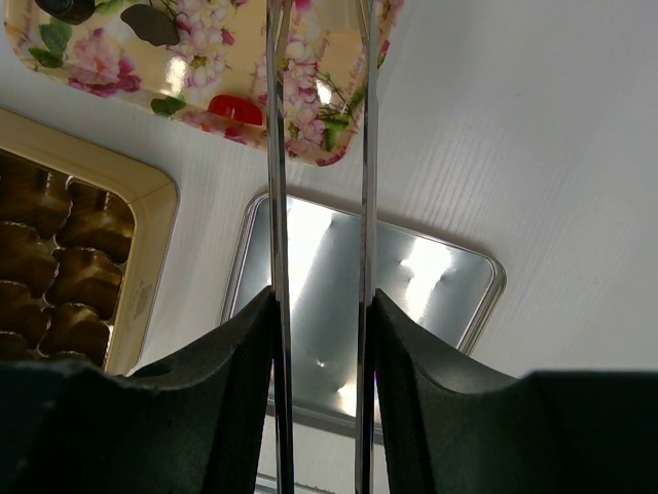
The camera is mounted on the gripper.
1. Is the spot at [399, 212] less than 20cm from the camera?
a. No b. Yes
a. No
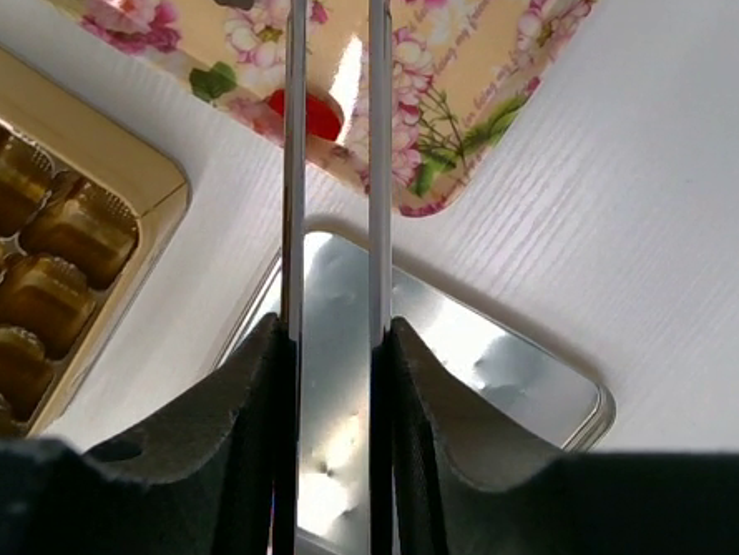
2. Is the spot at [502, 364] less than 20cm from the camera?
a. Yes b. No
b. No
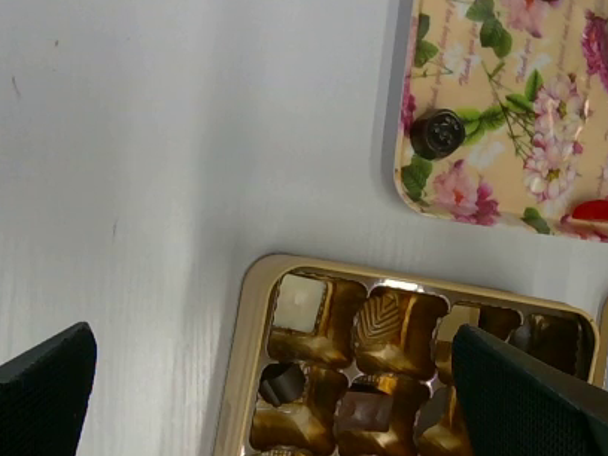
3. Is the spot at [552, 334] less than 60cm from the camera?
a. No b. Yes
b. Yes
